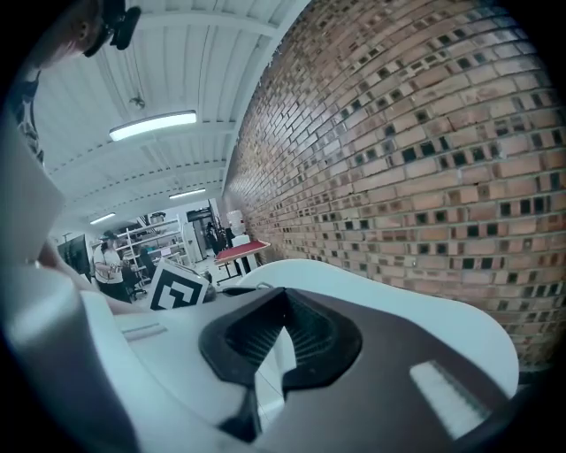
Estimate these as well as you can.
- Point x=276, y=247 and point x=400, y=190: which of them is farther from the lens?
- point x=276, y=247
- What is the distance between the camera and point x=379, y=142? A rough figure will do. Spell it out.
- forty-two centimetres
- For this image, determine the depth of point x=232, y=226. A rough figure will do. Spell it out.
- two hundred seventeen centimetres
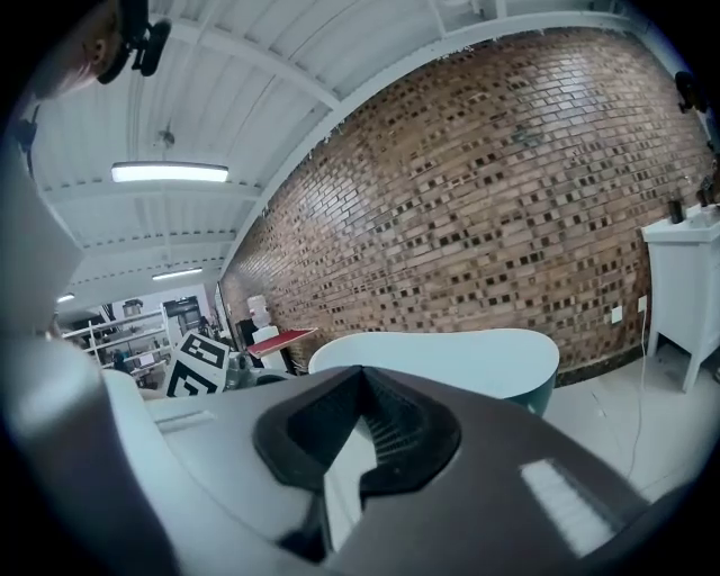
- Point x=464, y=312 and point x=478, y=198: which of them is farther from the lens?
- point x=464, y=312
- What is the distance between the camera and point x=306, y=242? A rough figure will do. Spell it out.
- one hundred sixty-one centimetres
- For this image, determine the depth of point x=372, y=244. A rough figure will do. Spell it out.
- one hundred twenty-one centimetres
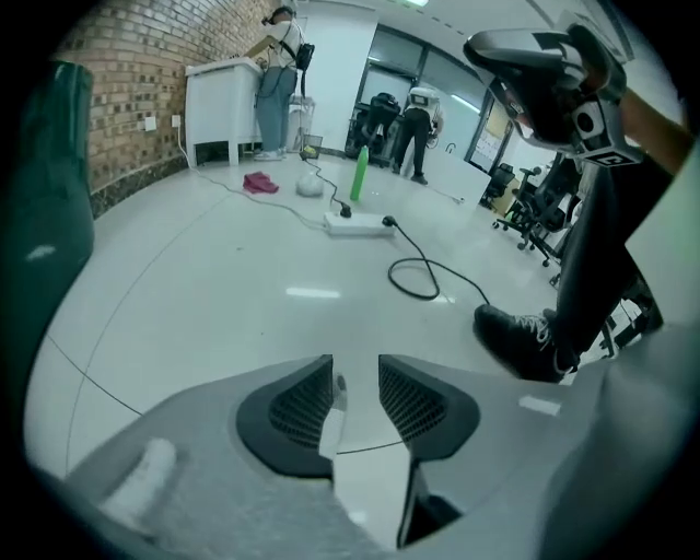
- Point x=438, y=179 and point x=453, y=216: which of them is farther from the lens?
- point x=438, y=179
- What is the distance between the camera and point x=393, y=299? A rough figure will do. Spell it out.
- thirty-two centimetres
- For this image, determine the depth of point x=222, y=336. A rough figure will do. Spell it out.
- nineteen centimetres
